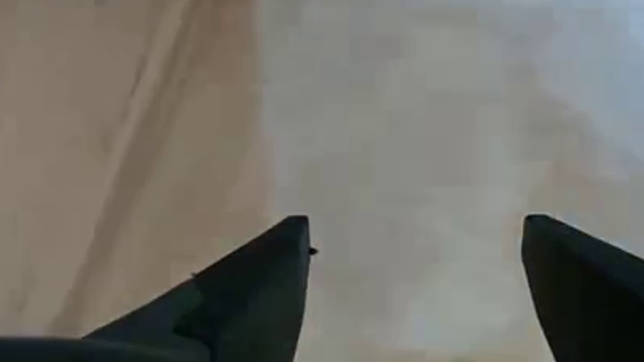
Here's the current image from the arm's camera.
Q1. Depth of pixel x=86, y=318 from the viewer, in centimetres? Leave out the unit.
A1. 17.1

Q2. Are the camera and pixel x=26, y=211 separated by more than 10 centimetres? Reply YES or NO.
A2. YES.

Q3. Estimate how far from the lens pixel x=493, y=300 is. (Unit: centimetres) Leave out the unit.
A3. 16.8

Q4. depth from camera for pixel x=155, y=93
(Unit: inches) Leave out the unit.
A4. 6.8

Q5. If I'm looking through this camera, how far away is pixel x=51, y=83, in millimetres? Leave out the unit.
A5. 173

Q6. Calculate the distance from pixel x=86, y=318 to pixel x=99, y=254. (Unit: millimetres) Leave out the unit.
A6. 20

